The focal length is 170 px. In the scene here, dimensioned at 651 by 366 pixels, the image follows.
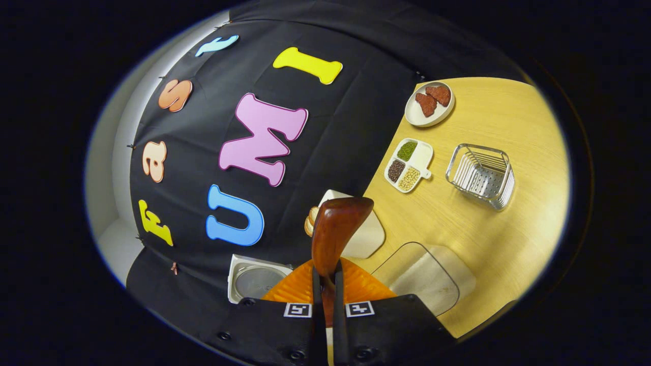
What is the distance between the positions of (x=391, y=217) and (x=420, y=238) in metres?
0.14

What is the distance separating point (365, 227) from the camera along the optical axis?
418 millimetres

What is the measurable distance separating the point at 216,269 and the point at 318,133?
3.887 ft

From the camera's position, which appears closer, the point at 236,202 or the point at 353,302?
the point at 353,302

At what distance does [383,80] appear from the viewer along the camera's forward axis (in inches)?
21.96

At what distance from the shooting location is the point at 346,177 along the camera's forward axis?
703 mm

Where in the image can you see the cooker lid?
[254, 280]

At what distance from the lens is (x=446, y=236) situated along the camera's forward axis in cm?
25.7

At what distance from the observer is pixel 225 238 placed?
72.3 cm

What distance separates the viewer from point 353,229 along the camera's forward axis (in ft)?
0.30

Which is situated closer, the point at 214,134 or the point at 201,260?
the point at 214,134

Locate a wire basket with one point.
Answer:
[480, 175]

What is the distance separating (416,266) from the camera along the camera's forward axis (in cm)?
28.8

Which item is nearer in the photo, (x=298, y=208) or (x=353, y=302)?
(x=353, y=302)

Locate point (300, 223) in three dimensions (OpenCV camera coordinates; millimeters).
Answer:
(-129, 207, 764)

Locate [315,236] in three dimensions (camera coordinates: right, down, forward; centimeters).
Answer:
(-0.7, 3.4, 9.4)

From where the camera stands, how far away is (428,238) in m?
0.30

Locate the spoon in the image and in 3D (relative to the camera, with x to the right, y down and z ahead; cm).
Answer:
[335,229], at (0.5, 2.8, 8.9)

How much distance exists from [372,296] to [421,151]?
1.416 feet

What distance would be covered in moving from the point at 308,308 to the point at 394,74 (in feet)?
2.94
